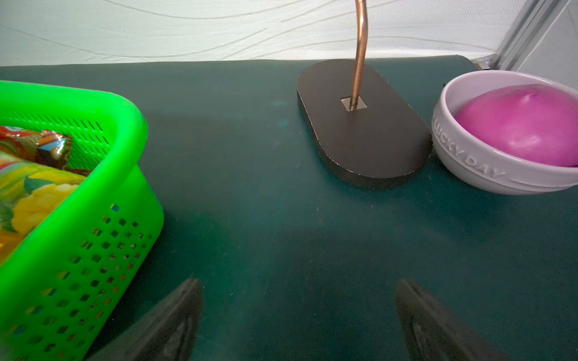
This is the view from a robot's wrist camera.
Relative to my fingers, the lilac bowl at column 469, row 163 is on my right.
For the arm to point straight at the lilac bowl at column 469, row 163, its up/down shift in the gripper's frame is 2.5 cm up.
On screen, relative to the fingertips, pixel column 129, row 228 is higher.
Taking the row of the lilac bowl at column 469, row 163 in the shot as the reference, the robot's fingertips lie below it.
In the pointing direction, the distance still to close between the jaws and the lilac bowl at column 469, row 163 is 9.0 cm.
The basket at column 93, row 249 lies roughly 12.6 cm from the fingertips.
